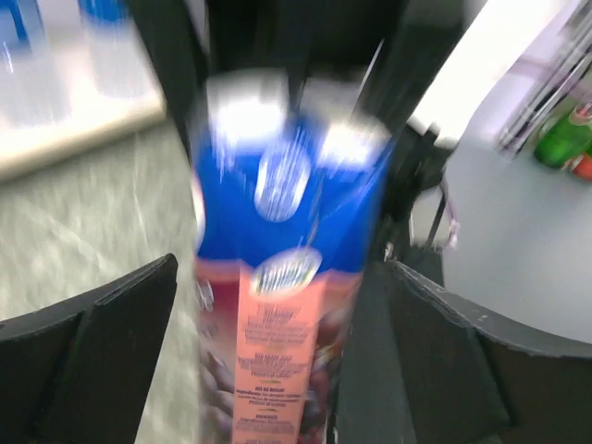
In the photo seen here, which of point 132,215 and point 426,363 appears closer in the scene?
point 426,363

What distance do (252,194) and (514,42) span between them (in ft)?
1.117

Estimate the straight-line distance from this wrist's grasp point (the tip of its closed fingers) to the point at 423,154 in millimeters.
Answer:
295

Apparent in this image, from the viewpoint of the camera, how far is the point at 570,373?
1.96 inches

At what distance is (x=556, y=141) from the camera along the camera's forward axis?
2.117ft

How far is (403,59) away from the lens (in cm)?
11.7

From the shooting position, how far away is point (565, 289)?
481mm

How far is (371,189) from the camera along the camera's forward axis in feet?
0.375

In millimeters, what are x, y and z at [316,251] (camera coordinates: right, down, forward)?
(7, 9, 117)

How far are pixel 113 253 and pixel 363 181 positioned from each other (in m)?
0.354

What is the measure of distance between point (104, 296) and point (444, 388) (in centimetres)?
9.4

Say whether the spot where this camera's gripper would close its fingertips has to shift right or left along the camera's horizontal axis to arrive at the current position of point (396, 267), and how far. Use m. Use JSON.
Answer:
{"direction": "right", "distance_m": 0.045}

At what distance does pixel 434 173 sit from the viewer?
0.405m

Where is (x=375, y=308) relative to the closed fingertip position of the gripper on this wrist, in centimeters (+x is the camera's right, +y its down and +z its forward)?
(9.6, 7.7, 25.6)

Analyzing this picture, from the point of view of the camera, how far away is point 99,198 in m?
0.433

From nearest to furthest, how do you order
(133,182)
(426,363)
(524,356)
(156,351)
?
(524,356) → (426,363) → (156,351) → (133,182)

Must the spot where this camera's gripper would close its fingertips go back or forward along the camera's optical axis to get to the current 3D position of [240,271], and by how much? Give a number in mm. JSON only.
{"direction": "back", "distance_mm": 27}

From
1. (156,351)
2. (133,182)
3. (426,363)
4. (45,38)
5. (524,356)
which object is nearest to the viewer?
(524,356)

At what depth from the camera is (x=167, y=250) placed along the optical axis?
40.5cm

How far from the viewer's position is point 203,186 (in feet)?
0.384

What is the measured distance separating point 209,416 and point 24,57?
1.223 feet

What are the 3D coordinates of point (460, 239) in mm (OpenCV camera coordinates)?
(231, 21, 503)

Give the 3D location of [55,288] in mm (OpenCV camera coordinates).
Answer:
(-235, 63, 353)

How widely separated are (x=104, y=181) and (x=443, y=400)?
1.519ft

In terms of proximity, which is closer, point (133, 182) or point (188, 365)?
point (188, 365)

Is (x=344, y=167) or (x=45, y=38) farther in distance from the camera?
(x=45, y=38)
